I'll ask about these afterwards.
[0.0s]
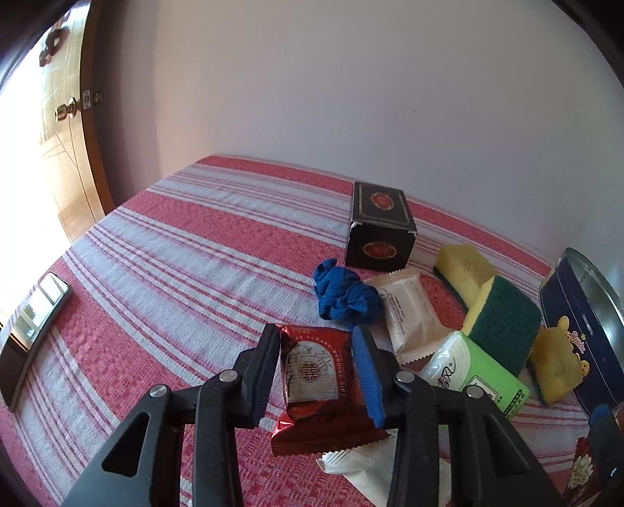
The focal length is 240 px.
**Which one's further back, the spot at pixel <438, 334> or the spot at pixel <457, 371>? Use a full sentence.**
Depth comparison of the spot at pixel <438, 334> and the spot at pixel <457, 371>: the farther is the spot at pixel <438, 334>.

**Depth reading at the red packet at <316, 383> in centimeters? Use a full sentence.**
Seen from the camera, the red packet at <316, 383> lies at a depth of 9.6 cm.

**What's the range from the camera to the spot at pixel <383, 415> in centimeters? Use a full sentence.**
Relative to the camera, the spot at pixel <383, 415> sits at a depth of 6.3 cm.

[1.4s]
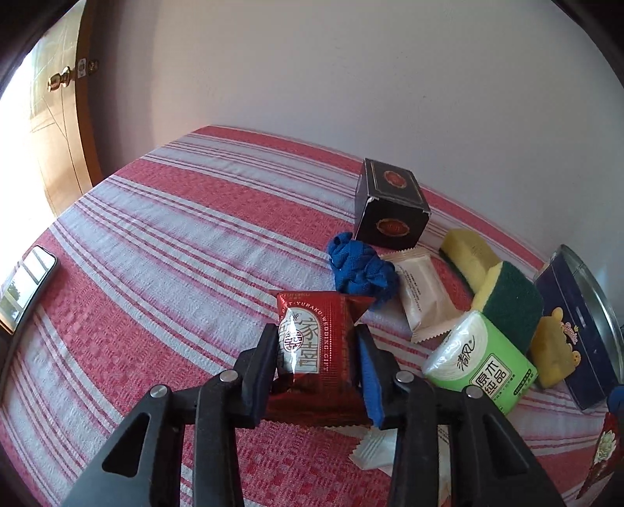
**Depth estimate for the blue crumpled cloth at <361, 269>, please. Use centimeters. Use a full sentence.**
The blue crumpled cloth at <361, 269> appears at a camera distance of 15.1 cm.

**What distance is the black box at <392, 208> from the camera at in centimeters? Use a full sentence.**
Seen from the camera, the black box at <392, 208> lies at a depth of 17.6 cm.

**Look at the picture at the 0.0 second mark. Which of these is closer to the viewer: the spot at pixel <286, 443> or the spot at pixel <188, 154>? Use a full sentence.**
Comparing how far the spot at pixel <286, 443> and the spot at pixel <188, 154> are from the camera, the nearer is the spot at pixel <286, 443>.

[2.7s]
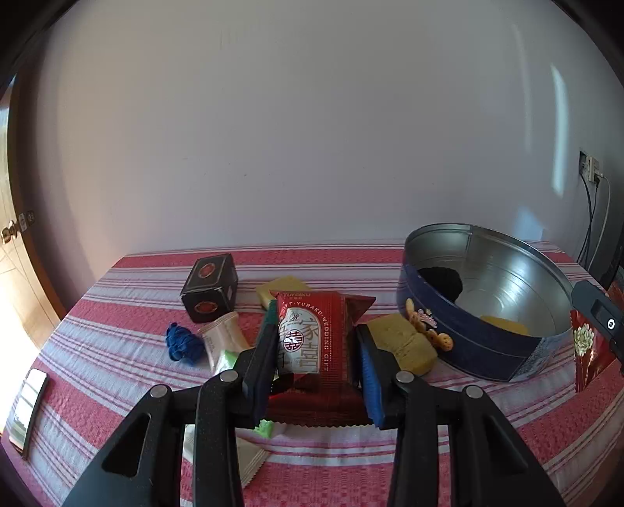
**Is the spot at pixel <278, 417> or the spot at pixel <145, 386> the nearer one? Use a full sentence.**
Of the spot at pixel <145, 386> and the spot at pixel <278, 417>, the one nearer the lens is the spot at pixel <278, 417>.

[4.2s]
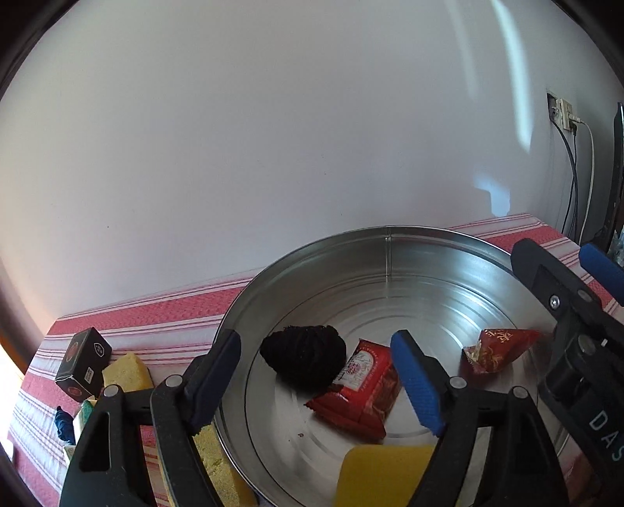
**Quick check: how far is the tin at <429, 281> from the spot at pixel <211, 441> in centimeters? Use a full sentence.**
The segment joining the tin at <429, 281> and the spot at pixel <211, 441> has a length of 25.8 cm.

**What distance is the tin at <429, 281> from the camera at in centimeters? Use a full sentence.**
The estimated depth of the tin at <429, 281> from the camera is 24.9 cm.

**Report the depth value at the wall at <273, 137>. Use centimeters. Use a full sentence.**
From the lens, the wall at <273, 137> is about 25.7 cm away.

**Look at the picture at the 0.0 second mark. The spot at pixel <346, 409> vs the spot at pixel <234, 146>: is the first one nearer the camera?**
yes

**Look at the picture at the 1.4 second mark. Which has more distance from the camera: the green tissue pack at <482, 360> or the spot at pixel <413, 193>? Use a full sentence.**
Comparing how far the spot at pixel <413, 193> and the green tissue pack at <482, 360> are from the camera, the farther is the spot at pixel <413, 193>.

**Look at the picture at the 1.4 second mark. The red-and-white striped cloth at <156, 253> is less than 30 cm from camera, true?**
yes

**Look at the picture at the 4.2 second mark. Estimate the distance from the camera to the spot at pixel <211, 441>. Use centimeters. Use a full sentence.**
From where the picture was taken, the spot at pixel <211, 441> is about 11.6 cm away.

